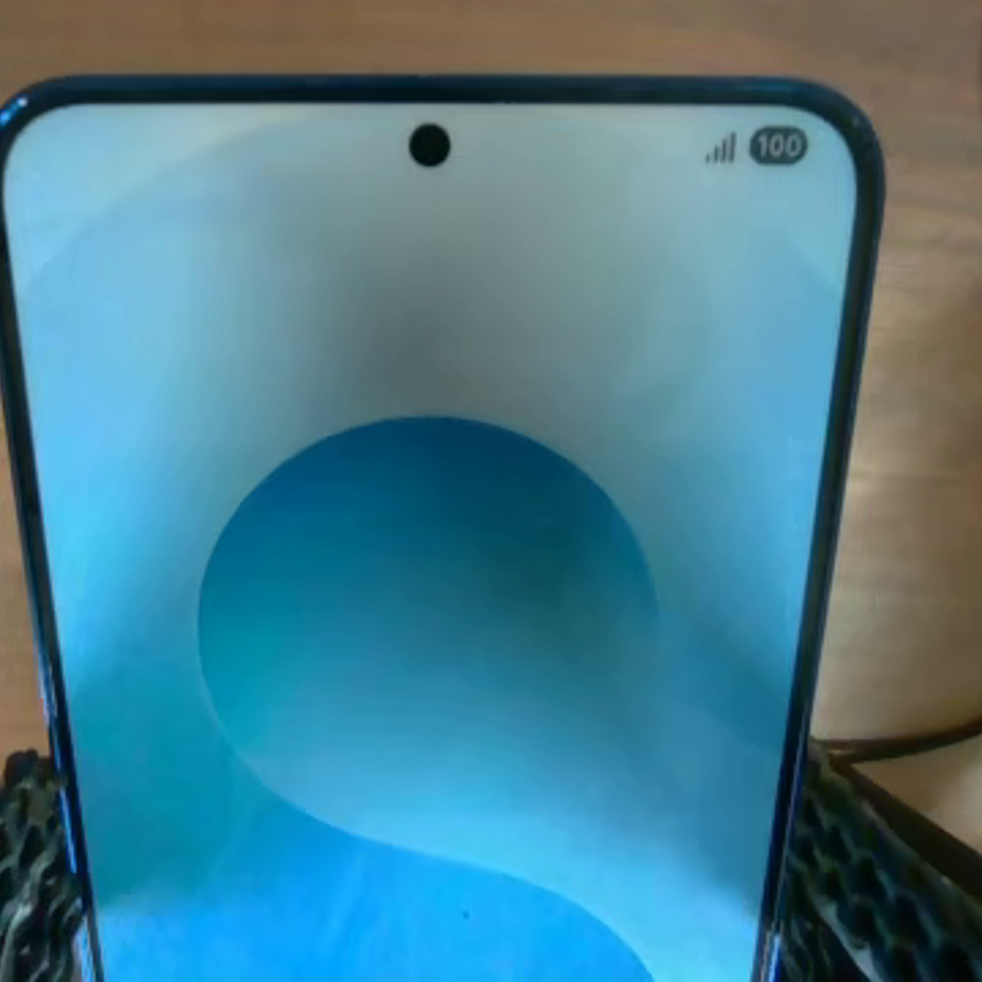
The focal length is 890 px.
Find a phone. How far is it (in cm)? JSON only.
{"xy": [426, 323], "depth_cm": 7.6}
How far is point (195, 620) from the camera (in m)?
0.083
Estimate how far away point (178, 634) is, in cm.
8.4
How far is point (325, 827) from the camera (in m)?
0.091
